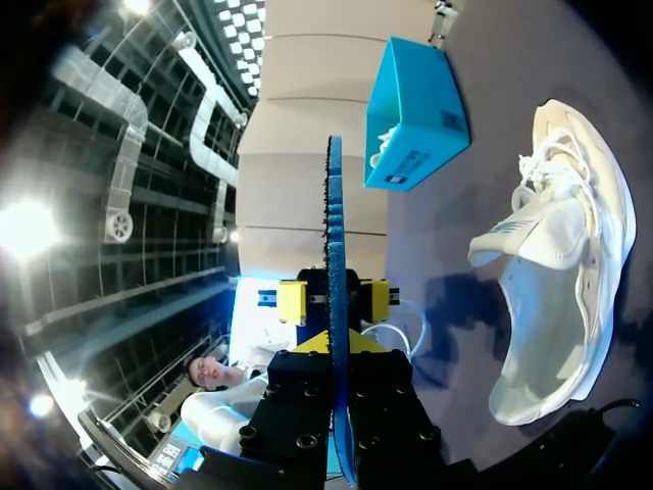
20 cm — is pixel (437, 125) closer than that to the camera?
no
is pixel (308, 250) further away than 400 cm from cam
no
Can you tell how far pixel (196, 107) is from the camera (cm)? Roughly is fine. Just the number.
382
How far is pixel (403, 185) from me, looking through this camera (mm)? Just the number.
595
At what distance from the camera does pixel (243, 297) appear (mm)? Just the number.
1760
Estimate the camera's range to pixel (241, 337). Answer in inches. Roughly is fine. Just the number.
63
